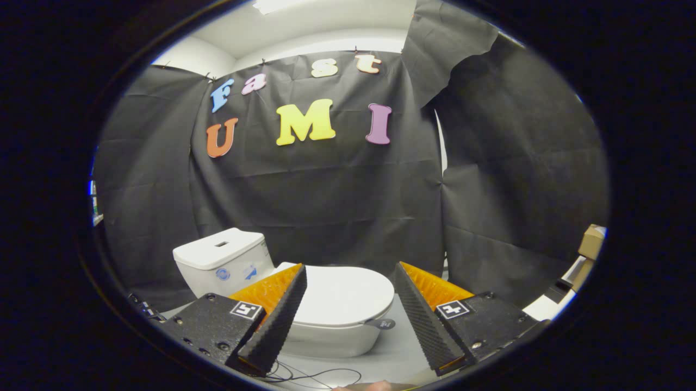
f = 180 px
* **point 370,128 distance from lens:** 41.1 inches
* **point 348,256 distance from lens:** 47.2 inches
* **the white cistern at 221,261 distance from lens:** 14.3 inches
* **the black cloth wall at 327,207 distance from lens:** 44.4 inches
* **point 402,208 distance from lens:** 43.5 inches
* **the toilet lid at 346,296 distance from lens:** 18.1 inches
* **3D distance between point 243,96 and the black cloth wall at 327,207:** 50.1 inches
* **depth to point 318,139:** 41.4 inches
